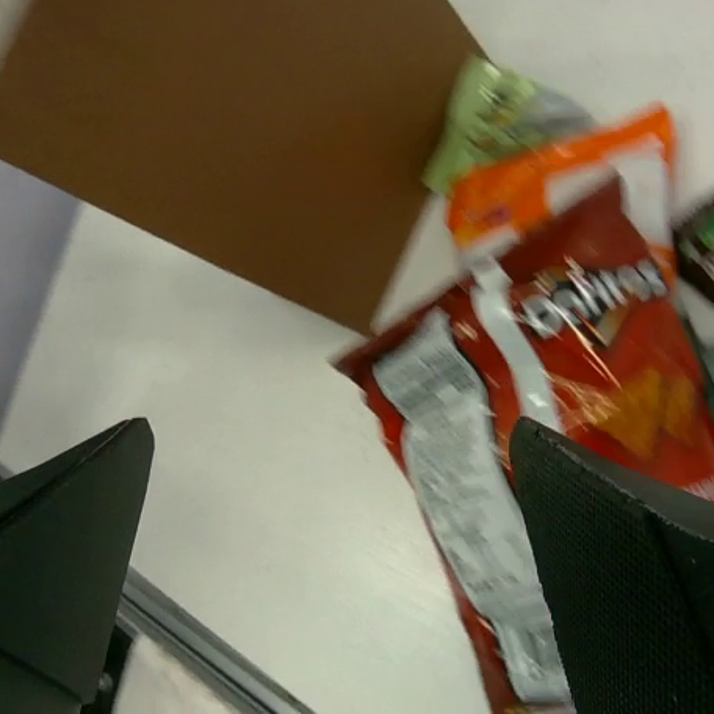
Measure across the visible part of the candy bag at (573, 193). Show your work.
Real span ≈ 12.5 cm
Endpoints: (453, 193), (670, 193)
Apparent span = 670 − 453 = 217 px
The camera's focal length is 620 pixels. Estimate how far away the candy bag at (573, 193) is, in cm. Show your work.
Depth = focal length × real span / apparent span = 620 × 12.5 / 217 = 35.7 cm
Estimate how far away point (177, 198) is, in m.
0.299
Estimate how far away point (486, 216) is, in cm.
36.4
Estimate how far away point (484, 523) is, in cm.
28.9
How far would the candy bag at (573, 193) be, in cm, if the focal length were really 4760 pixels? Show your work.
Depth = focal length × real span / apparent span = 4760 × 12.5 / 217 = 274.2 cm
